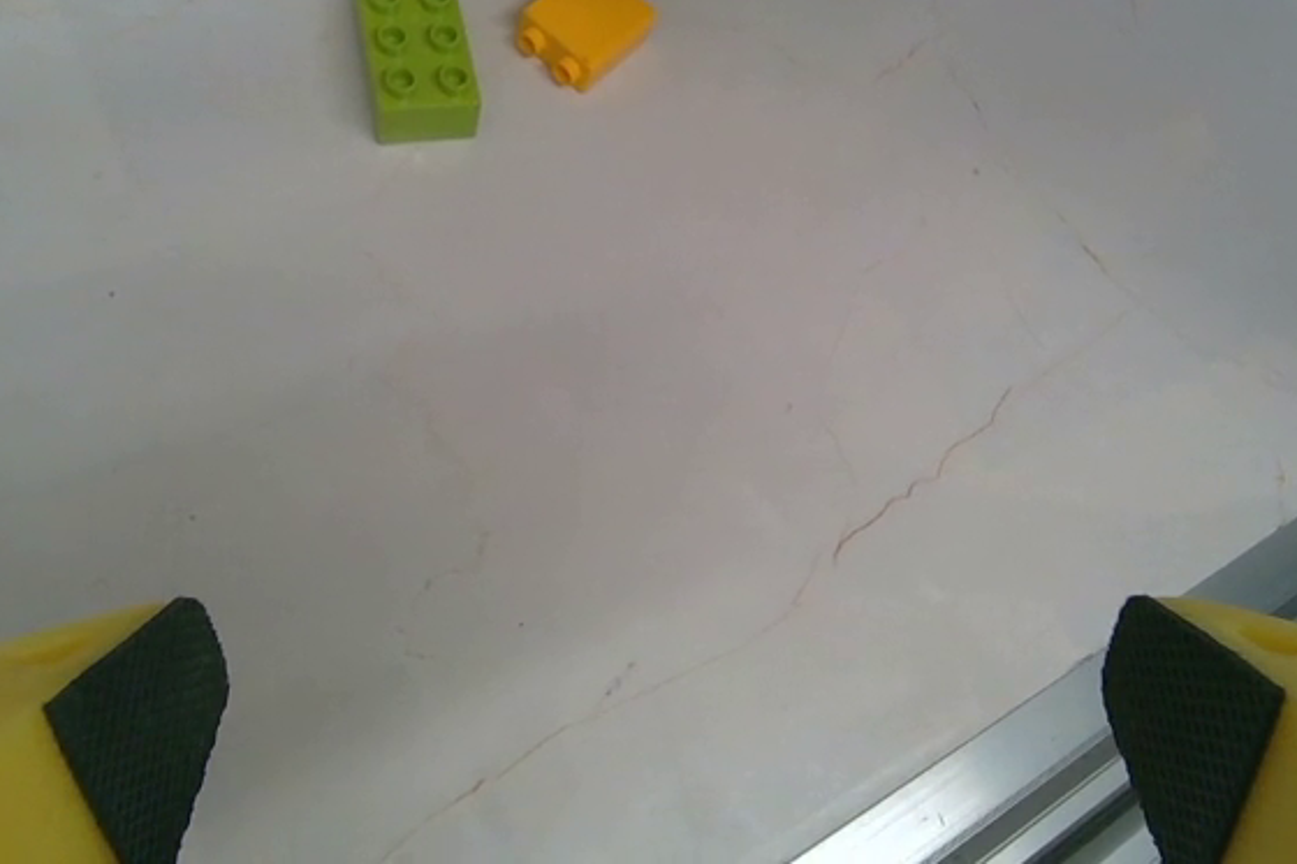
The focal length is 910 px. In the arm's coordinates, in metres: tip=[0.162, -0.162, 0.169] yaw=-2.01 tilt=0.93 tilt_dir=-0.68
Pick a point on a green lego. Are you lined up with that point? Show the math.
Green lego: at (420, 66)
Spot straight below the gripper: (473, 701)
Gap right in the picture: about -0.031 m
Gap up in the picture: about 0.180 m
Picture right, in the arm's axes = (cos(yaw), sin(yaw)) = (cos(-2.01), sin(-2.01)) = (-0.425, -0.905)
Picture up, in the arm's axes = (-sin(yaw), cos(yaw)) = (0.905, -0.425)
Move = gap right * picture right + gap up * picture up = -0.031 * (-0.425, -0.905) + 0.180 * (0.905, -0.425) = (0.176, -0.048) m
Target = tip + move = (0.162, -0.162) + (0.176, -0.048) = (0.338, -0.210) m
Length of the move = sqrt(0.176^2 + (-0.048)^2) = 0.182 m
Lined up (within 0.02 m)? 0.182 >= 0.02, so no
